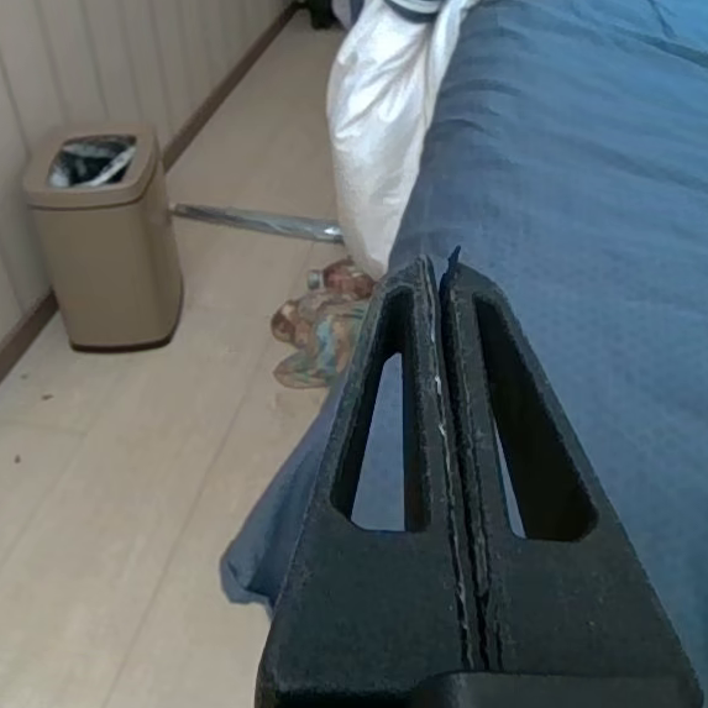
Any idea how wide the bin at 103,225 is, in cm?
The bin at 103,225: about 15.7cm.

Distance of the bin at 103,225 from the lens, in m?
Approximately 0.970m.

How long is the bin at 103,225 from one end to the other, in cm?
Best guess, 29.8cm.

